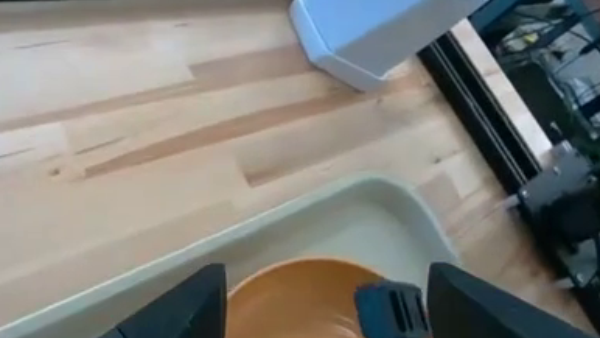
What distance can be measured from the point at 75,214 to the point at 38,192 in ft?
0.08

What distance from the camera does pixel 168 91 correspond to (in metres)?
0.39

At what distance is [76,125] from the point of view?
0.33m

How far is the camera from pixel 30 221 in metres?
0.28

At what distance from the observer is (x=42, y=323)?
0.25 m

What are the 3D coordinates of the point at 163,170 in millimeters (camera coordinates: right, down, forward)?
(-96, 2, 352)

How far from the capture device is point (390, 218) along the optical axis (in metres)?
0.46

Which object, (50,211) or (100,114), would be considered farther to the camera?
(100,114)

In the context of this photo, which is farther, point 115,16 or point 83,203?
point 115,16

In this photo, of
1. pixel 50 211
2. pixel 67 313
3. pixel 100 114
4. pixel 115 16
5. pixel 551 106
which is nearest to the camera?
pixel 67 313

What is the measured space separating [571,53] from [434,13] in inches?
83.49

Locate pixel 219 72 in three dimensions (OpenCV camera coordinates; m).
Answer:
(-0.068, -0.081, 0.429)

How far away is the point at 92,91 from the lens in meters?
0.35

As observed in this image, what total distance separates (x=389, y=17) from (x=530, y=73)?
1.88 metres

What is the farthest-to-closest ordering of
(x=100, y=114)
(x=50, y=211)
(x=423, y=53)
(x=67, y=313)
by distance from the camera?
(x=423, y=53) → (x=100, y=114) → (x=50, y=211) → (x=67, y=313)

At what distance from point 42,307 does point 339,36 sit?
339 mm

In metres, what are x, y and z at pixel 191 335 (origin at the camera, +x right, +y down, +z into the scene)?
(-0.017, 0.025, 0.075)

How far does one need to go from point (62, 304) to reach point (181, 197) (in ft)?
0.37

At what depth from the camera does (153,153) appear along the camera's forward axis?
35.4 cm

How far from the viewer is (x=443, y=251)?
0.45 metres

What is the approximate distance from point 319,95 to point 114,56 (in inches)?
7.61

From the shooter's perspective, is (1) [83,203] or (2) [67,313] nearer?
(2) [67,313]

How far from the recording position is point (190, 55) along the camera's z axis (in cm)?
41.8
